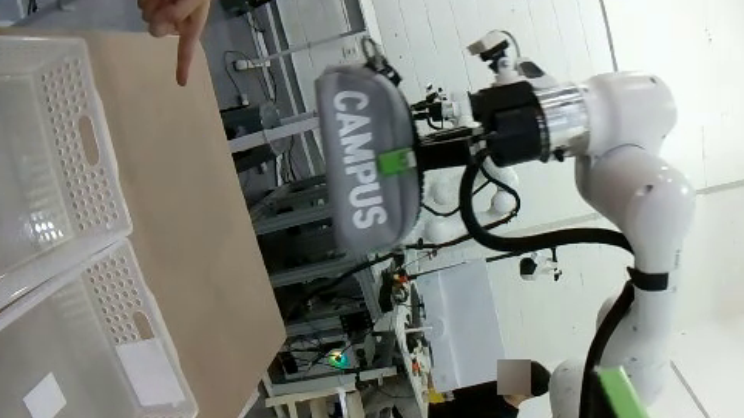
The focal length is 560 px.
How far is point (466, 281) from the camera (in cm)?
247.3
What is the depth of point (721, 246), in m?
3.931
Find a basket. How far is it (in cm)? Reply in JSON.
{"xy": [62, 404], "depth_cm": 44.7}
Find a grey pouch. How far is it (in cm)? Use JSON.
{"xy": [365, 113], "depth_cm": 57.5}
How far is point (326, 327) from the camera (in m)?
2.829
